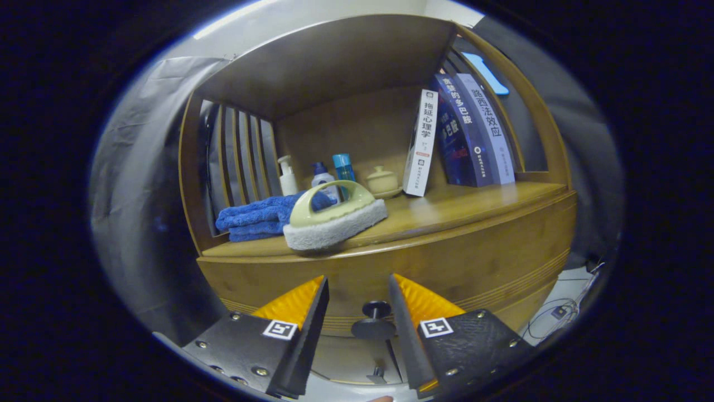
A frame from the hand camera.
Between the small lidded cream jar at (x=382, y=182) and the scrubbing brush at (x=334, y=215), the distance is 0.25 m.
Point (x=399, y=203) sits 0.30 m from the camera.
The segment joining the folded blue towel at (x=256, y=218) and point (x=431, y=235) has a length of 0.22 m.
The depth of the small lidded cream jar at (x=382, y=182) is 0.39 m.
In this image, the depth of the countertop at (x=457, y=209) is roughly 0.17 m.
The distance from the camera to the scrubbing brush at (x=334, y=215) comes out to 0.16 m.
